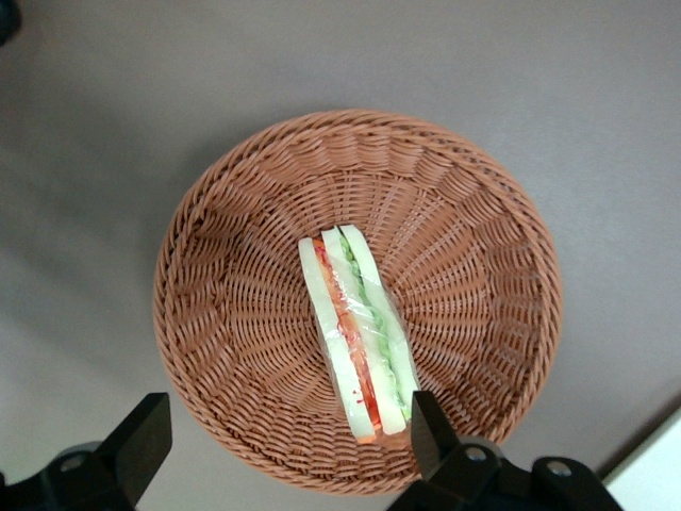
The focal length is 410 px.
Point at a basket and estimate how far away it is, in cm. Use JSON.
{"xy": [460, 240], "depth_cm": 31.8}
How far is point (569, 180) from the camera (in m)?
0.314
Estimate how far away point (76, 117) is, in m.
0.319
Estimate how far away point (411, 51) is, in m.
0.296
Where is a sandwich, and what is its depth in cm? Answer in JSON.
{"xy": [365, 345], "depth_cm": 25.0}
